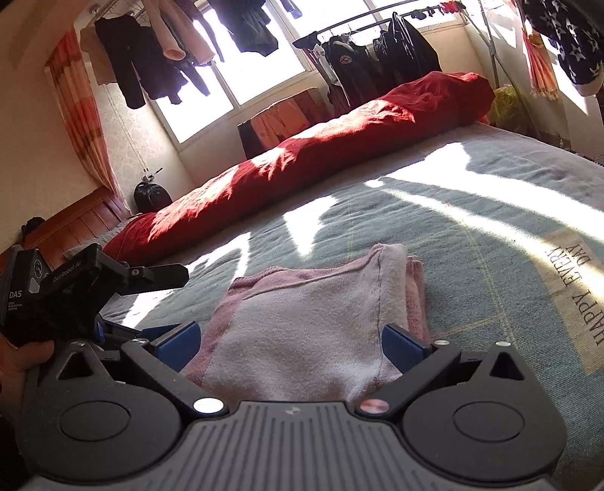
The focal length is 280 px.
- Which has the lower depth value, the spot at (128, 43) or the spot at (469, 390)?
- the spot at (469, 390)
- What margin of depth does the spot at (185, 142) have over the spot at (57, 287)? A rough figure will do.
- approx. 2.4 metres
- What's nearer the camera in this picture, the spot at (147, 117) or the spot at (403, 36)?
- the spot at (403, 36)
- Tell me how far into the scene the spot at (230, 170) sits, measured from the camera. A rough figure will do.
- approx. 1.2 metres
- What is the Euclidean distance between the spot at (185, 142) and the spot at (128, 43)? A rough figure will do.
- approx. 1.3 metres
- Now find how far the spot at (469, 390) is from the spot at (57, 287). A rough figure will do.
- approx. 0.2 metres
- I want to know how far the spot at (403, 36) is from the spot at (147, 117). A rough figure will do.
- approx. 2.4 metres
